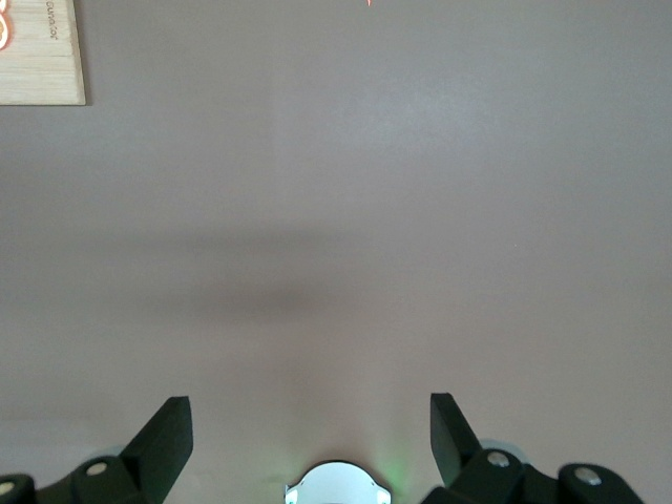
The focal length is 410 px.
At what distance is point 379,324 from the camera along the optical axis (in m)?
0.661

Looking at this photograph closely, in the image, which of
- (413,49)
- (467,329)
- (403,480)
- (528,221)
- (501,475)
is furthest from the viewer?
(403,480)

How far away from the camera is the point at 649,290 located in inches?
24.88

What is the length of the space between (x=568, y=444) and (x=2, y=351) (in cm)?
99.0

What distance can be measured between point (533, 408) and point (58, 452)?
85.1 cm

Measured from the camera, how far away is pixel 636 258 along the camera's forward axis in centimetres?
62.2

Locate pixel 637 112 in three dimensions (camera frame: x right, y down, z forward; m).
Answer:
(0.429, -0.202, 0.577)

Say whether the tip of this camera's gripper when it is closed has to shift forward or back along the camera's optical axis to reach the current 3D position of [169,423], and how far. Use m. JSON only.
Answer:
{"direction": "back", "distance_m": 0.033}

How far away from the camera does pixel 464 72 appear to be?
57.3cm

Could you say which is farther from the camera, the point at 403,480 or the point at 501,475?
the point at 403,480

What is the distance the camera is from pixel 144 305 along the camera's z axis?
0.668 meters

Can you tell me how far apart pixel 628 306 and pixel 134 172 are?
80.1 centimetres

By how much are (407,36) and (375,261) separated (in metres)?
0.328

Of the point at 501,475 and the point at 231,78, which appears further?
the point at 231,78

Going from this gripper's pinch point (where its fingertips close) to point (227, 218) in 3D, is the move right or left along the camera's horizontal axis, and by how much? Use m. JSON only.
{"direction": "left", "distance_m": 0.162}

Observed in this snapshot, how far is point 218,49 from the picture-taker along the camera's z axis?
579 mm

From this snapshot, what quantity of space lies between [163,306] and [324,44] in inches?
18.80

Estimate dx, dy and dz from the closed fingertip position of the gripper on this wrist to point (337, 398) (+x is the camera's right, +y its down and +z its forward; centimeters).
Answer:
(0.9, 18.7, 52.9)

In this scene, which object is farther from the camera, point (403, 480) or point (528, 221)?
point (403, 480)

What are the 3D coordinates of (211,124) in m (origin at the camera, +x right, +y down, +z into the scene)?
(-0.189, -0.192, 0.601)

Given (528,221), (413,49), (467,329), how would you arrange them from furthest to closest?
(467,329), (528,221), (413,49)

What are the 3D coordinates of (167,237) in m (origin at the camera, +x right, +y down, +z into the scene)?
(-0.271, -0.025, 0.641)

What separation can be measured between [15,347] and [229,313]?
38.2 centimetres

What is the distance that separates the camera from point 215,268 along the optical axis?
650 millimetres

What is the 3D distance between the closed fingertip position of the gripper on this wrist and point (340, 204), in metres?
0.477

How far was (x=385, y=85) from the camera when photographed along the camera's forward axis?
0.581m

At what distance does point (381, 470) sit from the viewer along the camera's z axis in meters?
0.721
